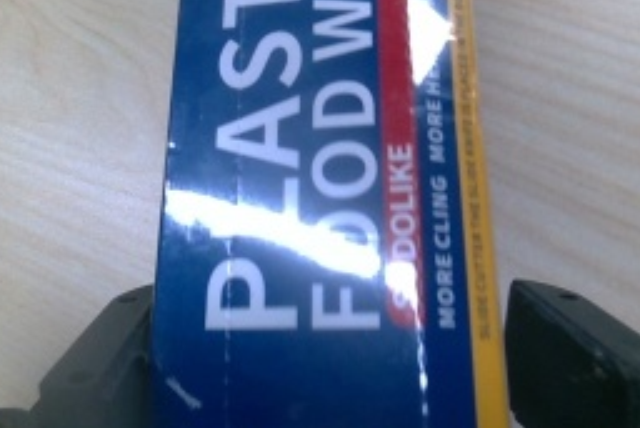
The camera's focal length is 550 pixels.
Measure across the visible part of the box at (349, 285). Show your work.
Actual span ≈ 4.3 cm
Edges: (156, 285), (496, 285)
Span in the image = 496 − 156 = 340 px
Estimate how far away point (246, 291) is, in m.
0.069
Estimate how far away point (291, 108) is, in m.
0.076
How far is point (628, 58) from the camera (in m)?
0.140
